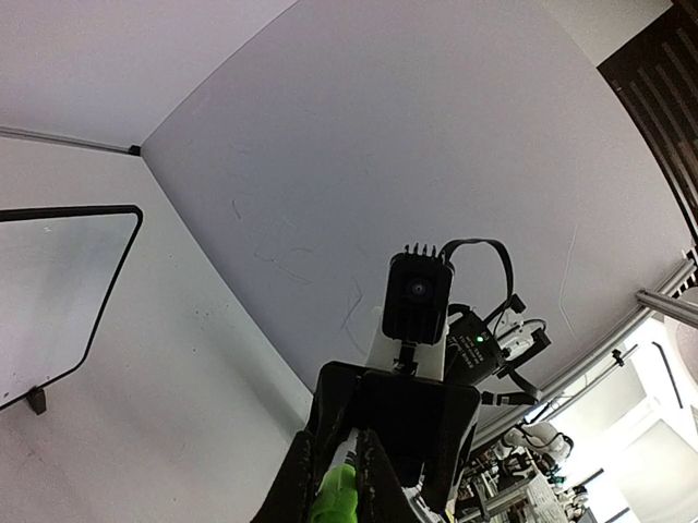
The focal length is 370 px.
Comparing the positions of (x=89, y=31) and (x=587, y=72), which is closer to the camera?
(x=89, y=31)

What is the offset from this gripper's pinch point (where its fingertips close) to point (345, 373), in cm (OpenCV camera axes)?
(0.3, 1.6, 11.2)

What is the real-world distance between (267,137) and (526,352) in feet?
2.125

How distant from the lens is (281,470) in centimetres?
7.1

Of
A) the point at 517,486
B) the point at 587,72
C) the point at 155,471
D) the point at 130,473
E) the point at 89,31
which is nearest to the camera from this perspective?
the point at 130,473

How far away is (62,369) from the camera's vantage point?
0.303 metres

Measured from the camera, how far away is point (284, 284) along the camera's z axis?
798 millimetres

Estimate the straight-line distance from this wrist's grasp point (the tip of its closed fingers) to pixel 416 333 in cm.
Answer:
13.0

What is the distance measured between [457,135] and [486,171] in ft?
0.310

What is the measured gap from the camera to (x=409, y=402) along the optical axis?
0.668ft

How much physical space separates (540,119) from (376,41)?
0.385 metres

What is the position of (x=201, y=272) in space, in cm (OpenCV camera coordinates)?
(-28.4, 3.7, 72.7)

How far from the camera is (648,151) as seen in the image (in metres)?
0.623

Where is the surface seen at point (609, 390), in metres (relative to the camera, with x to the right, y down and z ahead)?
(2.970, 1.495, 3.164)

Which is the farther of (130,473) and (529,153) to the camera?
(529,153)

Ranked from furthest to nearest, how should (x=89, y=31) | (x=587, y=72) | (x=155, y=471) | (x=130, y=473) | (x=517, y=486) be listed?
(x=517, y=486)
(x=587, y=72)
(x=89, y=31)
(x=155, y=471)
(x=130, y=473)

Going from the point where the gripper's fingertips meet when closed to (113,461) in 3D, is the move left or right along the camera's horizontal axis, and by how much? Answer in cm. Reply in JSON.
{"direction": "left", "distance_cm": 24.5}

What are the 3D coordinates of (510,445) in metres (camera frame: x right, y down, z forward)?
(1.006, 1.116, 1.828)

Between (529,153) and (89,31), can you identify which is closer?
(89,31)

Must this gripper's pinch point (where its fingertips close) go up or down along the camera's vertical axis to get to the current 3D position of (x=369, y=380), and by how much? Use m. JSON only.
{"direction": "down", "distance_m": 0.023}

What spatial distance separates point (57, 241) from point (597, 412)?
4.632 m

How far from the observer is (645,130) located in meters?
1.736

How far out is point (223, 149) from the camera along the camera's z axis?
31.04 inches

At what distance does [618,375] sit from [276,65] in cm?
436.2

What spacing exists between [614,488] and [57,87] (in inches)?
220.32

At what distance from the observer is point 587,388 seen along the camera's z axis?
2519mm

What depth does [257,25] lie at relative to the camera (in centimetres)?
72.5
